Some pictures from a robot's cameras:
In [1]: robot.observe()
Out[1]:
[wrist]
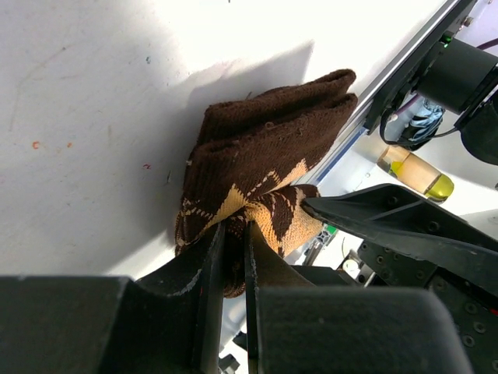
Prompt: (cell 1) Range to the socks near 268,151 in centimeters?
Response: 10.8 cm.

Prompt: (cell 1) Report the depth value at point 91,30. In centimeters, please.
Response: 6.2 cm.

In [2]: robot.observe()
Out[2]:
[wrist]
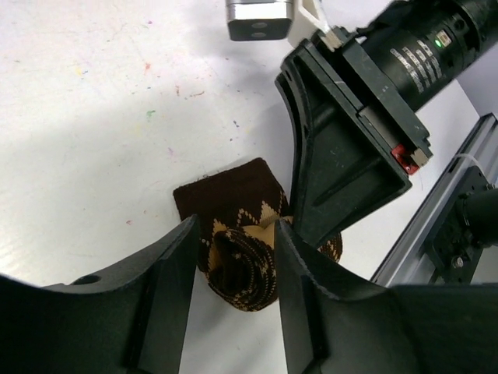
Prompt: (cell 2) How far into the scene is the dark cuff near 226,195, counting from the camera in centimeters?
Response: 20.9 cm.

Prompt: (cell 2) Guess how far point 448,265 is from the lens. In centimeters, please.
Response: 32.4 cm.

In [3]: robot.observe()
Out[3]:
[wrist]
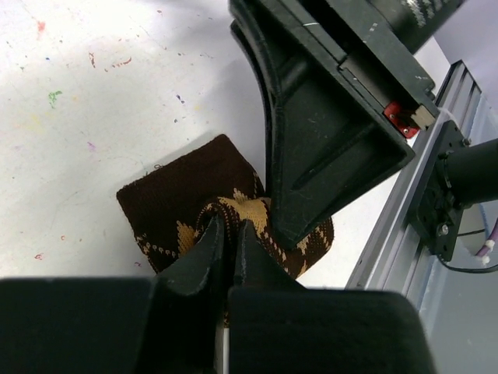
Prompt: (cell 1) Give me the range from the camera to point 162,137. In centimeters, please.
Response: 9.9 cm.

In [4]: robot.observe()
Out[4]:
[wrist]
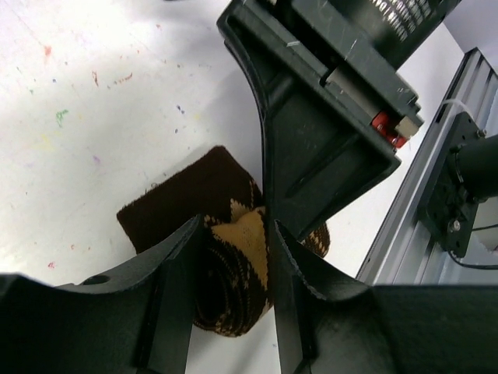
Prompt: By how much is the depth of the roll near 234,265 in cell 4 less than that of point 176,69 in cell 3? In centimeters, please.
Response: 5.1 cm.

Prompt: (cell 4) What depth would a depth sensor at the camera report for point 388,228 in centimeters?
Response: 27.2 cm.

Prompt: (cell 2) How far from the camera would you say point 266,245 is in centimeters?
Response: 18.0 cm.

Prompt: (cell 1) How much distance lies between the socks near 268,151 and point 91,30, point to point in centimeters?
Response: 6.4 cm.

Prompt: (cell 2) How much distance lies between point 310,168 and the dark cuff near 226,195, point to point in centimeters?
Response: 6.2 cm.

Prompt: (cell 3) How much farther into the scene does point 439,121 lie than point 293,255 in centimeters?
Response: 24.1 cm.

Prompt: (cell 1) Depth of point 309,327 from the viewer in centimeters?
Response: 3.1 cm.

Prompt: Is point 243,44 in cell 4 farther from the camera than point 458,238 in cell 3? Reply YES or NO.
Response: NO.

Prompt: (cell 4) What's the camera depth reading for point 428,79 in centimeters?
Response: 39.2 cm.

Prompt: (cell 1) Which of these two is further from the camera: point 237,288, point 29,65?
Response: Point 237,288.

